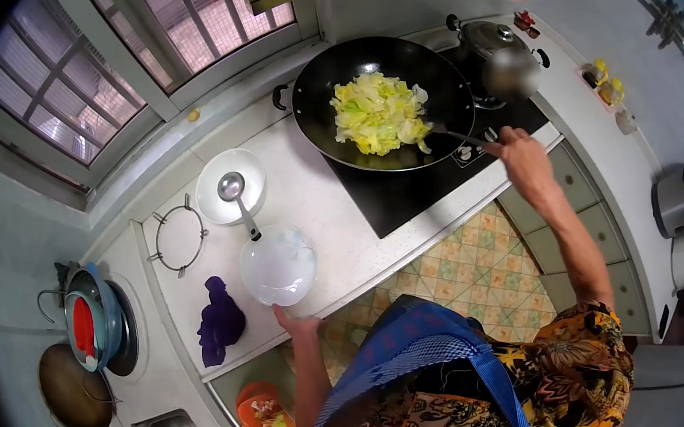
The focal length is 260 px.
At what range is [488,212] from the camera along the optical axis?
4.486 ft

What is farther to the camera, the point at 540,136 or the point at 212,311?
the point at 540,136

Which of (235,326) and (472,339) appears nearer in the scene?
(472,339)

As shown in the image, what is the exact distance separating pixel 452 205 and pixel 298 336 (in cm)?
48.8

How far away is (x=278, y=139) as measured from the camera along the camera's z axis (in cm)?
74.9

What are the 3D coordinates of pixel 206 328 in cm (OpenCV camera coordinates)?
(-37.2, 30.6, 59.4)

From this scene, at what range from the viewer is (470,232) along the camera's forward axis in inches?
53.27

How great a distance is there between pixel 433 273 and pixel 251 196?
1.032 meters

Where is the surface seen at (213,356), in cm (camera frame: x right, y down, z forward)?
(-35.7, 38.4, 57.6)

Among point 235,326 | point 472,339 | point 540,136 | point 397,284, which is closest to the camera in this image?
point 472,339

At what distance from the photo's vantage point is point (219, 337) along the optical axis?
581 mm

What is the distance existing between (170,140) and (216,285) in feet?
1.409

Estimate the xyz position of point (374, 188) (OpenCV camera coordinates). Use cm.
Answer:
(11.3, -8.8, 90.6)

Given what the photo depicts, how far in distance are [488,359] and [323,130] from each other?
1.790 ft

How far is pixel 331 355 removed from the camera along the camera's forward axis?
4.173 ft

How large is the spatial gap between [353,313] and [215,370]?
0.884 m

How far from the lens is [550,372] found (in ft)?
0.482

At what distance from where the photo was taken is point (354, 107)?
0.625 m

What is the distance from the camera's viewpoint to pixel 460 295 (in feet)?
4.098

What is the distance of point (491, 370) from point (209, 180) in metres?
0.741

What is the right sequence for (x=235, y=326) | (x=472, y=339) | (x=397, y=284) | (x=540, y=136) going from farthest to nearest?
1. (x=397, y=284)
2. (x=540, y=136)
3. (x=235, y=326)
4. (x=472, y=339)

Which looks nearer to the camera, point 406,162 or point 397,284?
point 406,162

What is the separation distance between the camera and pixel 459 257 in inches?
51.66
